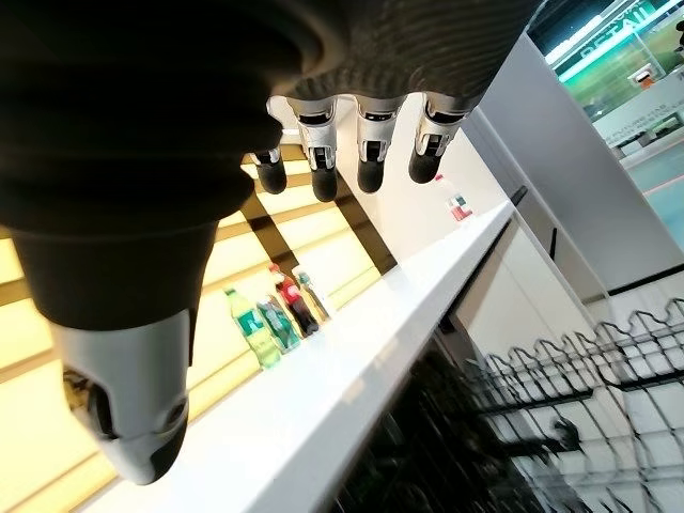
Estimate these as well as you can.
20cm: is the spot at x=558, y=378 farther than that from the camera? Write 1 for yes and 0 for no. 1
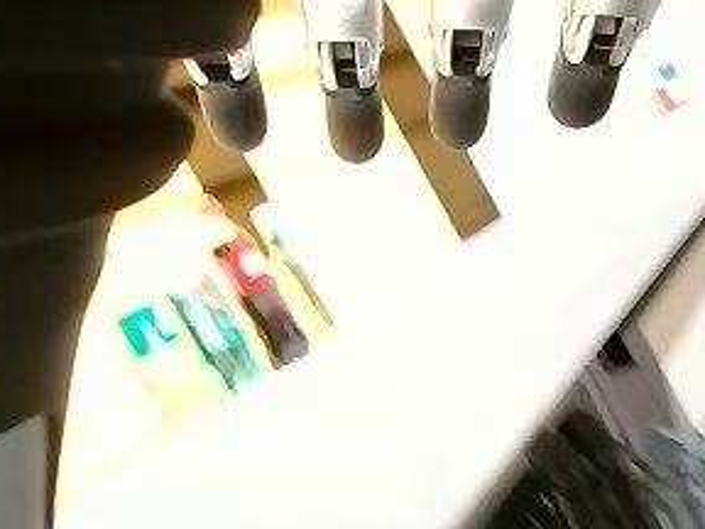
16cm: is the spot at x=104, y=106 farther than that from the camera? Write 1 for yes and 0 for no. 0
